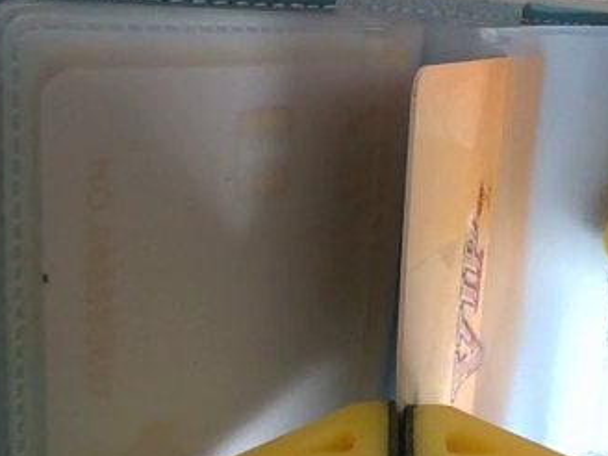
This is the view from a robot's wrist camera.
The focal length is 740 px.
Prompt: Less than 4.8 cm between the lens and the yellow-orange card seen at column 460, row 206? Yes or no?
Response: No

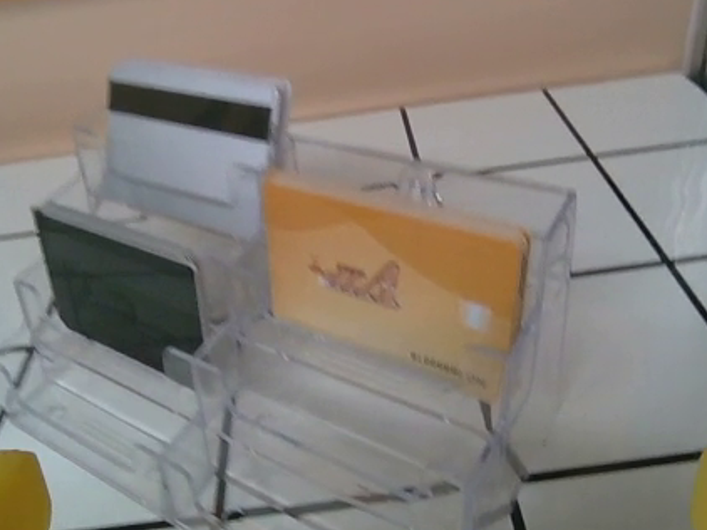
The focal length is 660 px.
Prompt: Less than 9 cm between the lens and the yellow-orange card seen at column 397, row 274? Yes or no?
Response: No

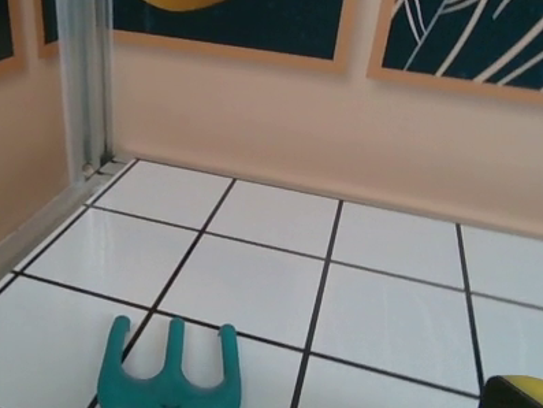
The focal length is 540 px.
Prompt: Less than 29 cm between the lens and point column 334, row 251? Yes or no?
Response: No

